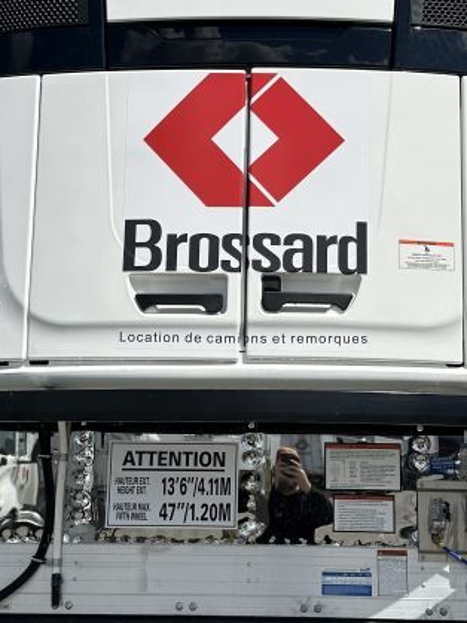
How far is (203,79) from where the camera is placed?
10.2ft

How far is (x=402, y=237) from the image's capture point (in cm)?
301

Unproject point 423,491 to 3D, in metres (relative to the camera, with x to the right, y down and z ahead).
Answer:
(0.56, 0.53, 3.23)

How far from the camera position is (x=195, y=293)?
9.84ft

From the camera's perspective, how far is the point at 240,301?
2.98 m

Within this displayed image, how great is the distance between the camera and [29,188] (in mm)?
3156

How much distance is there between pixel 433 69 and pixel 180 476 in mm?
1401

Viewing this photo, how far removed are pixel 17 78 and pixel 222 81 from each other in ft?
2.09

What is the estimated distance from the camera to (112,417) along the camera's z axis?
3012 mm

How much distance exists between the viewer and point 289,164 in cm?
302

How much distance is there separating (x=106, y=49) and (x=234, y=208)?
629 millimetres

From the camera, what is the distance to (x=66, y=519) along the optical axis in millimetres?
3286

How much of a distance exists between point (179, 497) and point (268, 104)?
1176 millimetres

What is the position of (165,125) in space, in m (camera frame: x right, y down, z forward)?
(-0.19, -0.53, 3.08)

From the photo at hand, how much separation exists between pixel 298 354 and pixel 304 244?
30 cm

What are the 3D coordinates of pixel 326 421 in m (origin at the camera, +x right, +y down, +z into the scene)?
(0.25, 0.30, 2.98)

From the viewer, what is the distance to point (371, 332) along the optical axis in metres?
2.96

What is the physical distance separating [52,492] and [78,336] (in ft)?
1.79
